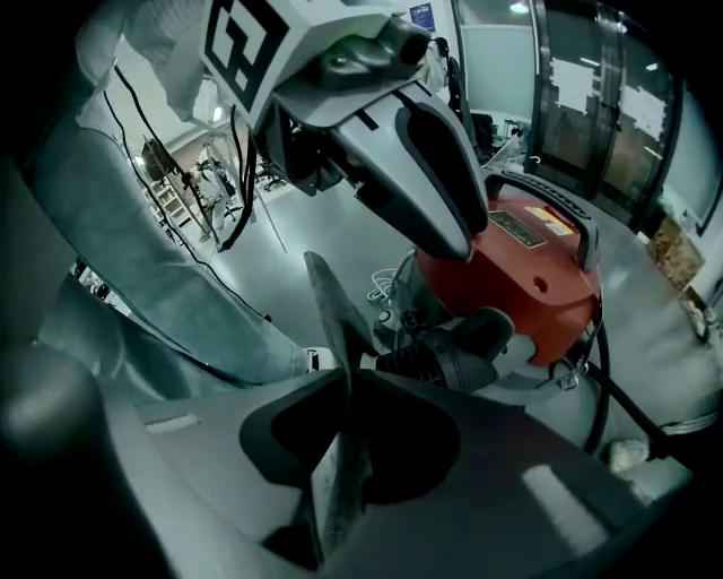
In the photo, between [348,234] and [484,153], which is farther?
[484,153]

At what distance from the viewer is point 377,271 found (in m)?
0.743

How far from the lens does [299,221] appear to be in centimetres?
124.5

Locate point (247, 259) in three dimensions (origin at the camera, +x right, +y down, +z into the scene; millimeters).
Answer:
(-783, -178, 1068)

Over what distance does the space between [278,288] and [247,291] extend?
23.2 cm

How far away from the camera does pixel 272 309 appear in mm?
758

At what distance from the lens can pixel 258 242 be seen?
1.175 meters

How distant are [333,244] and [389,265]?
36.3 cm

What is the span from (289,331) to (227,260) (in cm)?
95.4

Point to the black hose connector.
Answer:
(453, 351)

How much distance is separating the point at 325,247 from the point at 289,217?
656mm

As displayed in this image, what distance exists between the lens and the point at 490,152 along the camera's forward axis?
1.531 m

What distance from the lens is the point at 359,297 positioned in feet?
2.247

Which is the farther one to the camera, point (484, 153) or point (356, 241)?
point (484, 153)

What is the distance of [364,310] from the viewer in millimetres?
644

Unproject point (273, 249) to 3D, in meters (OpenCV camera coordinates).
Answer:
(-0.573, -0.239, 1.062)

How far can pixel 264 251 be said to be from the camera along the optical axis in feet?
3.528
